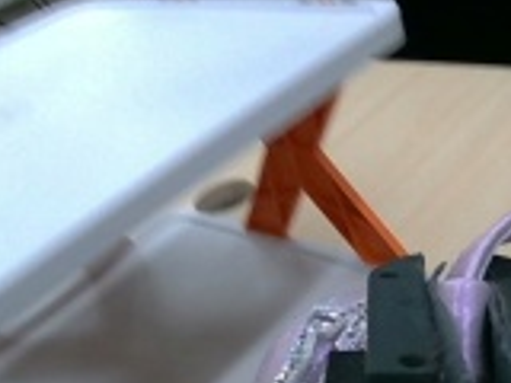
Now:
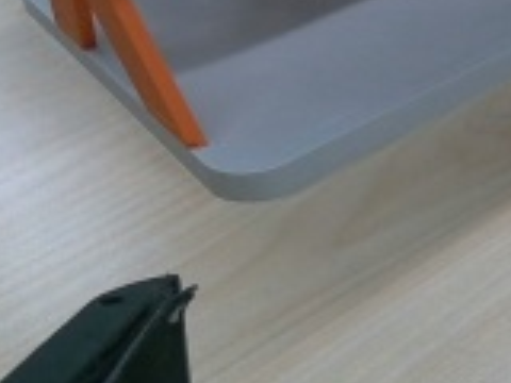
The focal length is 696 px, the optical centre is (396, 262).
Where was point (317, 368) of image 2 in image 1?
out of view
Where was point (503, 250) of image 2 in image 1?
out of view
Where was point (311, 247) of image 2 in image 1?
out of view
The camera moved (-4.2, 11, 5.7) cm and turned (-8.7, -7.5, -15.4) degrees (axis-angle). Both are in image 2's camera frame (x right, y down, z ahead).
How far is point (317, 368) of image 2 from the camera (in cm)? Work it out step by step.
In image 1: out of view, so can't triangulate
Depth ~ 18.2 cm
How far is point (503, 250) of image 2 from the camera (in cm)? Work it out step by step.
In image 1: out of view, so can't triangulate
Depth ~ 20.9 cm
